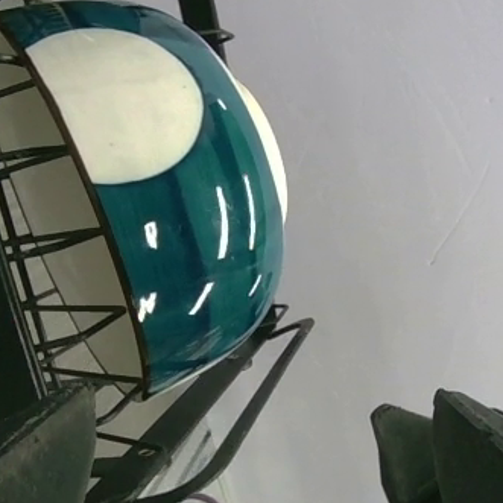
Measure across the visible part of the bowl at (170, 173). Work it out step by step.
Real size ≈ 9.8 cm
Edge pixels: (76, 1), (224, 356)
Size in pixels = √((224 - 76)² + (356 - 1)²) = 385 px
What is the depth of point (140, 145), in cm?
14.4
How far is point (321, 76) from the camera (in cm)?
62.5
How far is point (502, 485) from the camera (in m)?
0.10
